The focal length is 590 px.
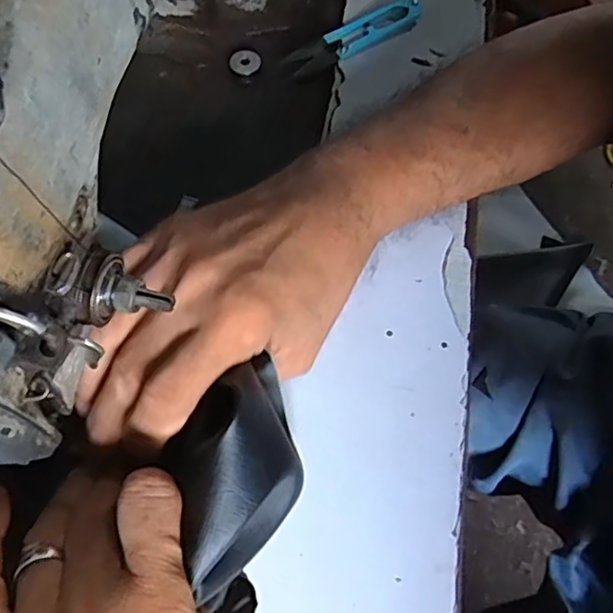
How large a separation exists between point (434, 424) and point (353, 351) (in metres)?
0.052

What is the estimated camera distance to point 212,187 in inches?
14.48

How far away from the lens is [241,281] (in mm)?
232

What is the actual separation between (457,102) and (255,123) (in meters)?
0.129

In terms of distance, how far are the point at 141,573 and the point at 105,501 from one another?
0.039 m

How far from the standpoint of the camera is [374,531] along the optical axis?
277 millimetres

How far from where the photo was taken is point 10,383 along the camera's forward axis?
5.86 inches

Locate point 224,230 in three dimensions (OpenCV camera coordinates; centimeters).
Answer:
(-3.5, -3.3, 25.0)

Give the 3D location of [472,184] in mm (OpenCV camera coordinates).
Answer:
(87, -64, 306)

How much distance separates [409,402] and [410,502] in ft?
0.152

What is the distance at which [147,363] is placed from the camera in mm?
236

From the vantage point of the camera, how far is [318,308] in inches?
10.23

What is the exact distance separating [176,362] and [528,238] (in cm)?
104.7

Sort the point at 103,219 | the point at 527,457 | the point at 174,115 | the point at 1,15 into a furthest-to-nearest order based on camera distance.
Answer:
the point at 527,457
the point at 174,115
the point at 103,219
the point at 1,15

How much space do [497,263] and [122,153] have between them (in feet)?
2.888

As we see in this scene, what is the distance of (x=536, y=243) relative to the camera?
1149 mm

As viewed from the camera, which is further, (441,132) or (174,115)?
(174,115)

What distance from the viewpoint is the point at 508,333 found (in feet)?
1.683

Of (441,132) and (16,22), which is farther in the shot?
(441,132)

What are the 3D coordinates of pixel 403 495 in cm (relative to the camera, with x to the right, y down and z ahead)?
(4.4, 8.6, 28.3)

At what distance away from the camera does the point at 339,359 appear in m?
0.305

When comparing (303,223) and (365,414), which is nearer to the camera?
(303,223)

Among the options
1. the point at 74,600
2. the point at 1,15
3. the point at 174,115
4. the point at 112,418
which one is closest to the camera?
the point at 1,15
